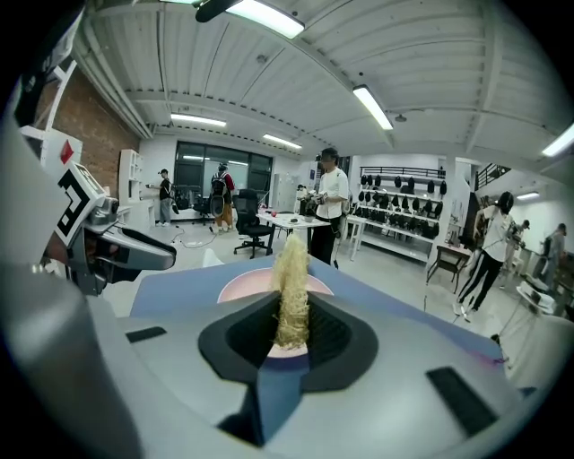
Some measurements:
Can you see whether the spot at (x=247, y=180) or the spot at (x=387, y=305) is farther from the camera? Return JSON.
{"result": "spot at (x=247, y=180)"}
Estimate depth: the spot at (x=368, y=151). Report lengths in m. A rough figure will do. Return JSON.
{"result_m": 3.4}
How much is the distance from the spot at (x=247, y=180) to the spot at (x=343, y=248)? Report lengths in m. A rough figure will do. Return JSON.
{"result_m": 4.0}
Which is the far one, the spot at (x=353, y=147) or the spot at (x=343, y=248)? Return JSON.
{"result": "spot at (x=353, y=147)"}
